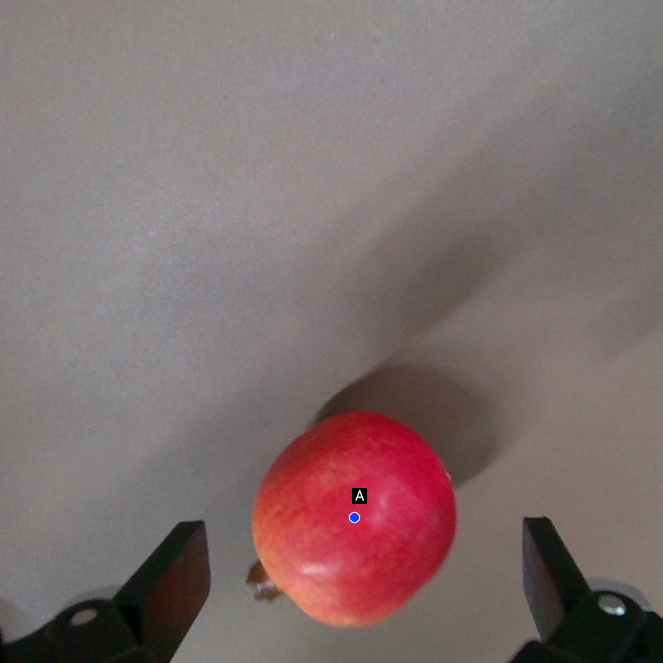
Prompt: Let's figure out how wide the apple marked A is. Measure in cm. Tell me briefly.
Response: A gripper closing on the apple marked A needs an opening of about 7.3 centimeters.

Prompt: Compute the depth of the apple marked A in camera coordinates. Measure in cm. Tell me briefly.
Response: The apple marked A is at a depth of 17.8 centimeters.

